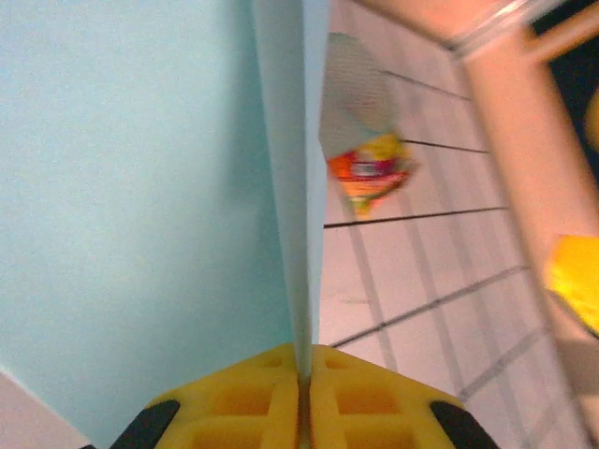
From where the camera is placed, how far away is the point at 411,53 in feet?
1.834

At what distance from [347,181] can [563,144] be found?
490mm

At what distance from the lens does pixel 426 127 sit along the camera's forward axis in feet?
1.701

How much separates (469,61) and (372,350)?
2.083ft

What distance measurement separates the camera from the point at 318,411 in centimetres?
6.1

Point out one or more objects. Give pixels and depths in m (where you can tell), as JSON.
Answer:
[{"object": "light teal sheet", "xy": [141, 187]}, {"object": "red-and-yellow snack packet", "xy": [373, 172], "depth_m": 0.360}]

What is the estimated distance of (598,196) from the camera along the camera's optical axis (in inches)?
23.13

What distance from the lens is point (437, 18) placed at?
615 millimetres

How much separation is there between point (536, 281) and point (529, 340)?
0.129 meters

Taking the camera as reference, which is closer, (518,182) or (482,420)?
(482,420)

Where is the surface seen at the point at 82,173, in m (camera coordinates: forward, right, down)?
(0.184, -0.107, -0.027)

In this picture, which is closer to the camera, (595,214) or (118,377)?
(118,377)

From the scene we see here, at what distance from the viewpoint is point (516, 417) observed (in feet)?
1.480

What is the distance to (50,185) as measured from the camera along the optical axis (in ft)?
0.589

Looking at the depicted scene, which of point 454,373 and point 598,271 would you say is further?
point 454,373

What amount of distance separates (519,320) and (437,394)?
0.566 metres

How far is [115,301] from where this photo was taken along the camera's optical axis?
181mm

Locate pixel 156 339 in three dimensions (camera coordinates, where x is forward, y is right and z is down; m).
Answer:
(0.184, -0.070, 0.056)
